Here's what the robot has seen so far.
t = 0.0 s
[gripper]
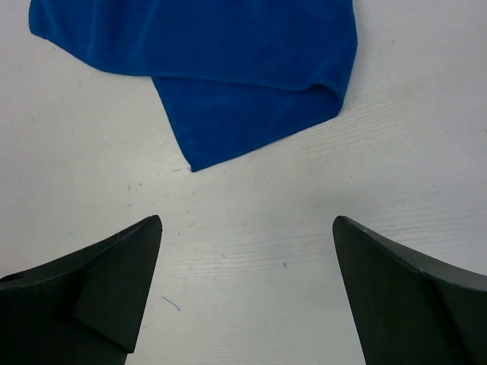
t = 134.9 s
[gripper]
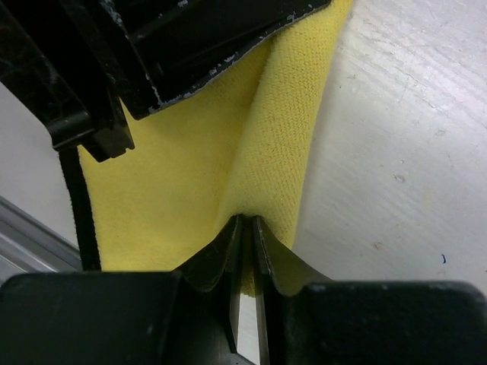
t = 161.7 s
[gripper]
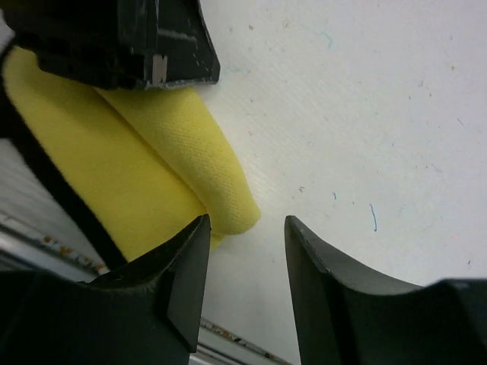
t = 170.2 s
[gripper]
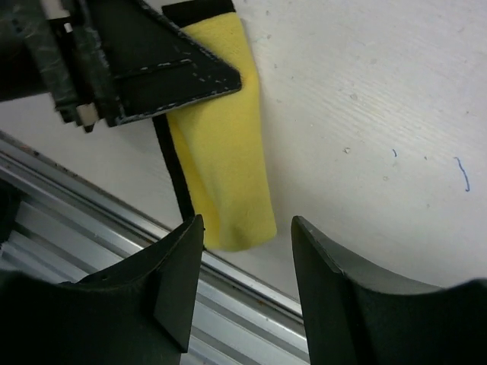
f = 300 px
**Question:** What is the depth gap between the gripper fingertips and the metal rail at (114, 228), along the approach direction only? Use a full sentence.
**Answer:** The approach depth from the fingertips to the metal rail at (114, 228) is about 1.9 inches.

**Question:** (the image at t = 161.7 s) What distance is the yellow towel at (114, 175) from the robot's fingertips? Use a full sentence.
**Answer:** The straight-line distance between the gripper tips and the yellow towel at (114, 175) is 3.4 inches.

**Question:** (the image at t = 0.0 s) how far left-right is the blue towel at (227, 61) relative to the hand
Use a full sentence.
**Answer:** The sideways correction needed to align the end effector with the blue towel at (227, 61) is 0.7 inches to the left.

